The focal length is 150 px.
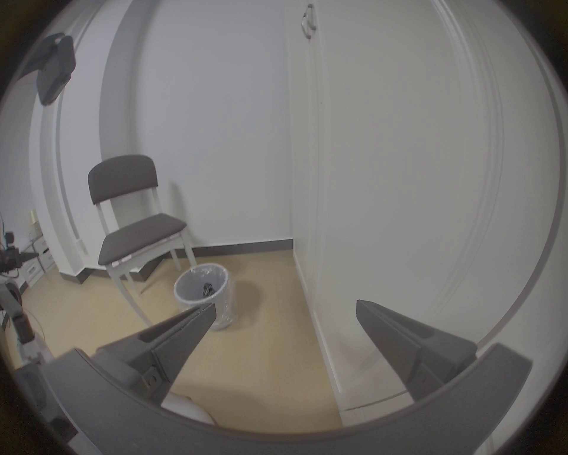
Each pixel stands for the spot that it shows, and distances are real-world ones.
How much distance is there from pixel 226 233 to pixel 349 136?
3.279 feet

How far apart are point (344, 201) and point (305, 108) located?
0.362 m

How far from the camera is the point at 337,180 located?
0.936ft

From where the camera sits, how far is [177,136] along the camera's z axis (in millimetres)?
732

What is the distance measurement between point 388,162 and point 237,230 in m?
1.014

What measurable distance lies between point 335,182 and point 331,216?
0.074 metres

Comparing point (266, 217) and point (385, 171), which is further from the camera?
point (266, 217)

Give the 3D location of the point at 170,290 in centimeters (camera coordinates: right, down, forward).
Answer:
(-69.2, 38.1, 76.3)

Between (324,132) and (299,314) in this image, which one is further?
(299,314)

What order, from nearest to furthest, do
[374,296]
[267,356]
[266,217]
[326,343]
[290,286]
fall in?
[374,296] < [326,343] < [267,356] < [290,286] < [266,217]

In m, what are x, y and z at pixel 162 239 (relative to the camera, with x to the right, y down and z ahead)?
(-0.472, 0.044, 0.496)

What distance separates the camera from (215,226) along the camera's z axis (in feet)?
3.337

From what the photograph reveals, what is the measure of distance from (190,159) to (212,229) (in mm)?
492

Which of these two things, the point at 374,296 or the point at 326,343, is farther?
the point at 326,343

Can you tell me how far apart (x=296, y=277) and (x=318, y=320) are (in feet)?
1.419

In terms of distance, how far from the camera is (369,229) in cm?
20.3

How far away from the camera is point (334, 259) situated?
0.332 metres

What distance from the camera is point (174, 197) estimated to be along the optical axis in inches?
34.88

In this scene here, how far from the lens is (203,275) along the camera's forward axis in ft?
2.054

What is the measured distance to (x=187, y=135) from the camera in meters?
0.744

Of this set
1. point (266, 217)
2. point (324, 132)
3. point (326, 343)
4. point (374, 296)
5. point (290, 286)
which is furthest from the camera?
point (266, 217)

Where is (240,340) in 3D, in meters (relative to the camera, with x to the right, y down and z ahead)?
(-0.182, 0.471, 0.543)

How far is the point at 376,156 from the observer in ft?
0.545
